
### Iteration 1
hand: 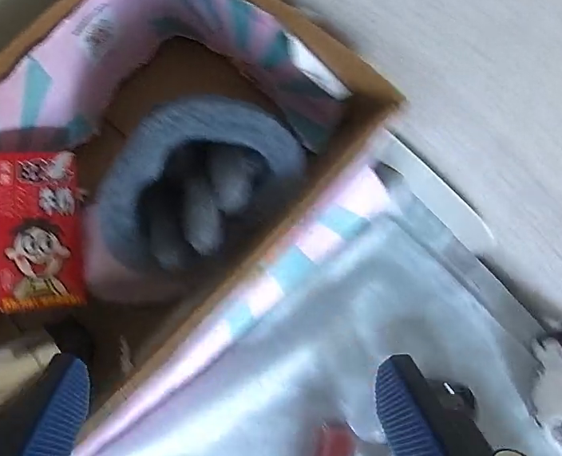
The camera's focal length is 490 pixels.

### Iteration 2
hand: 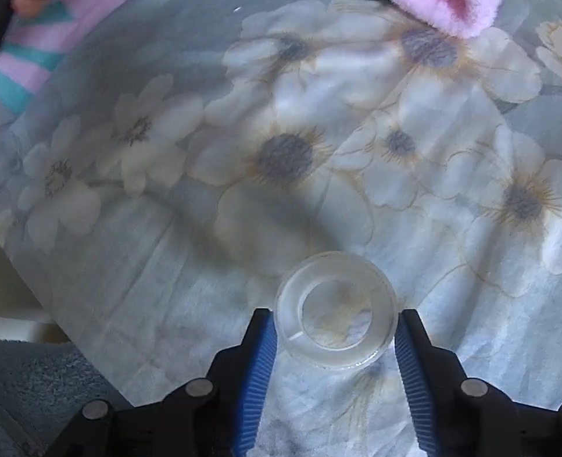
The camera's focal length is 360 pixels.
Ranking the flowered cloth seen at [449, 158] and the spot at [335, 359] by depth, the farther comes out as the flowered cloth seen at [449, 158].
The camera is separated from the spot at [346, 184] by 158 mm.
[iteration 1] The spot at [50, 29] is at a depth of 207 mm.
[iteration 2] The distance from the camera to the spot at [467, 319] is 133 mm.
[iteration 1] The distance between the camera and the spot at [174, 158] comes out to 198 mm.
